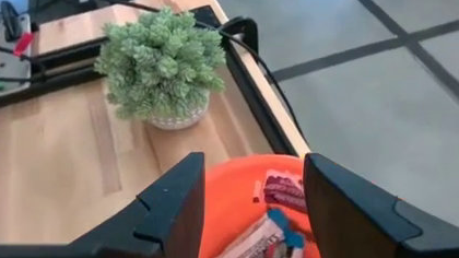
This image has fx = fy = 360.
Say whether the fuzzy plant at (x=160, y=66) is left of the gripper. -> Yes
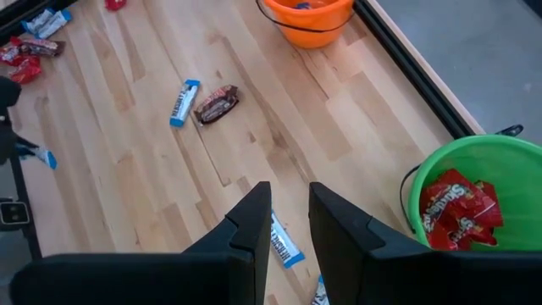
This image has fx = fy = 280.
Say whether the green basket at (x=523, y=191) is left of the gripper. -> No
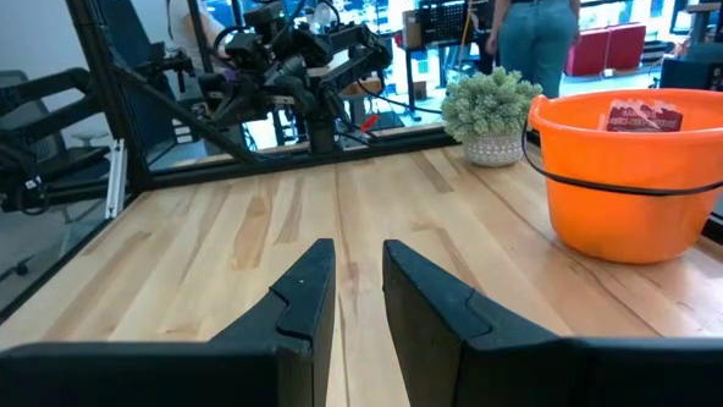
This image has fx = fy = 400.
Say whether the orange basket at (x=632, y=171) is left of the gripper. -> No
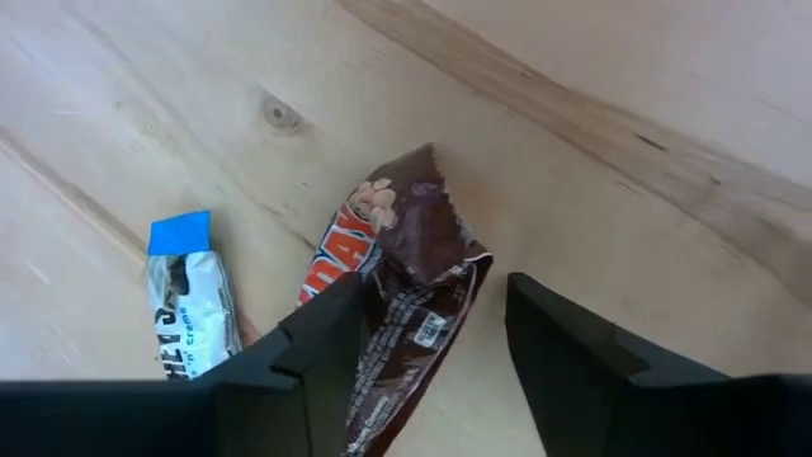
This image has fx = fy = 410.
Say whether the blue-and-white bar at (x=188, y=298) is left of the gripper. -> Yes
